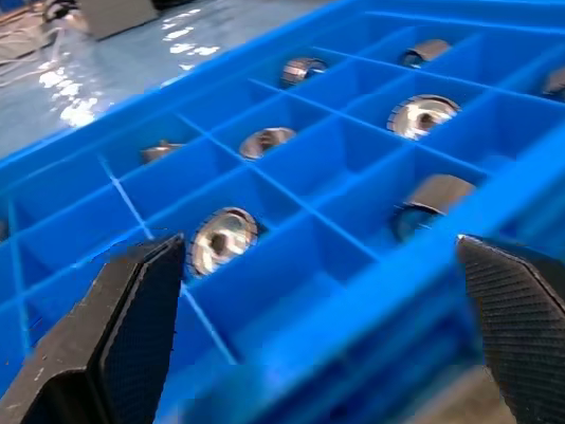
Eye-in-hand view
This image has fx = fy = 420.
Distance from camera to the spot at [130, 238]: does it exceed 20 in?

no

Distance from camera to the spot at [476, 40]: does it exceed 4.3 in?

yes

Distance from camera to the spot at [119, 416]: does it exceed 4 in?

no

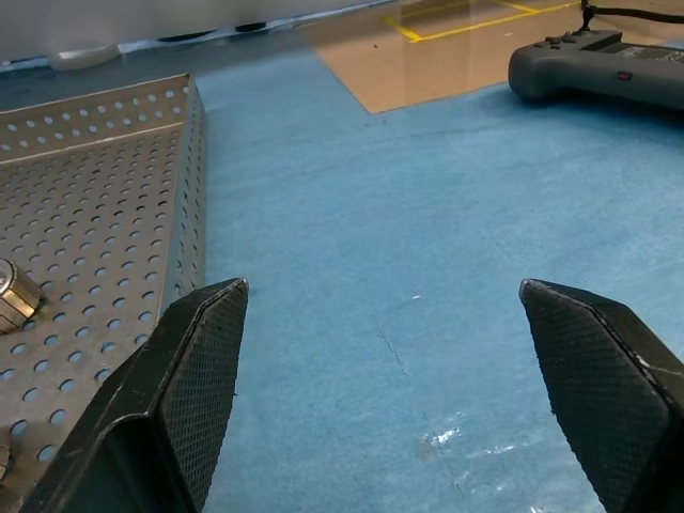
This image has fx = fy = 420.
Distance from camera to the spot at [301, 359]: does it exceed 10 in?

no

Distance from camera to the spot at [26, 162]: does it exceed 6 in?

yes

Distance from camera to the spot at [16, 481]: does it exceed 3 in?

yes

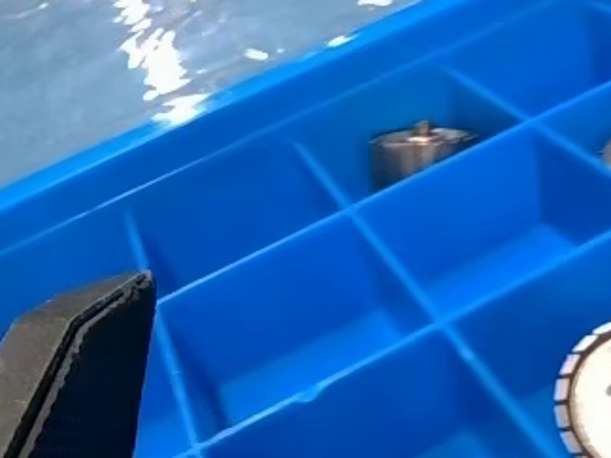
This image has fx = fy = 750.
Distance from camera to the spot at [57, 270]: does it exceed 17 in?

no

Distance from camera to the spot at [117, 434]: does it exceed 7.8 in?

no

Distance from camera to the spot at [38, 266]: does it exceed 13 in?

no

